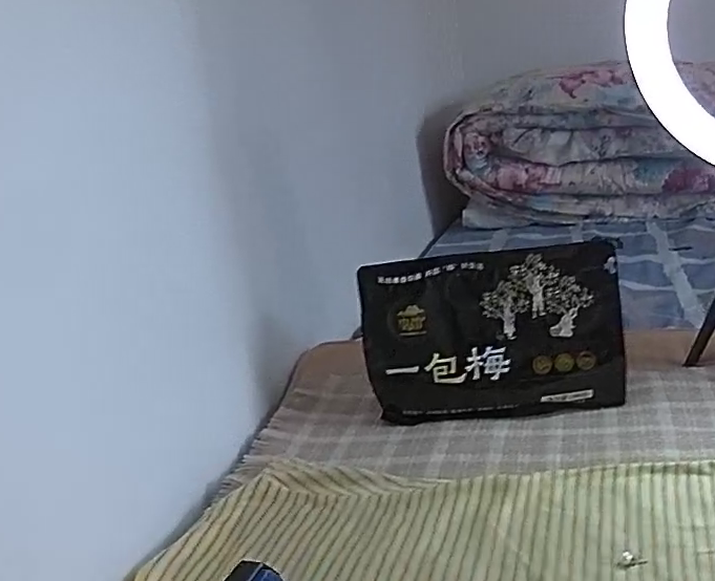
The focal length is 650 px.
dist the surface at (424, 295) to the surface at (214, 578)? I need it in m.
Approx. 0.300 m.
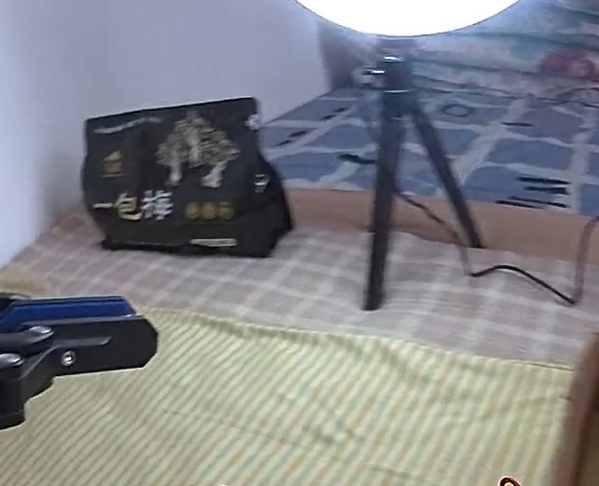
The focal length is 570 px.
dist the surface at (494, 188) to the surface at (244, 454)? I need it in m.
Approx. 0.481 m.
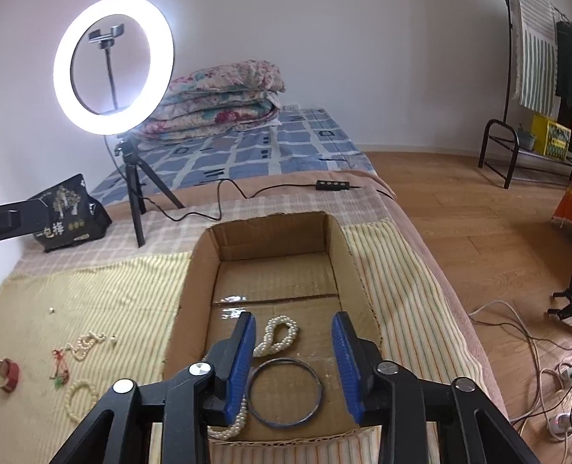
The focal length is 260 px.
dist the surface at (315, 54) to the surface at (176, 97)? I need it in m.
Approx. 0.847 m.
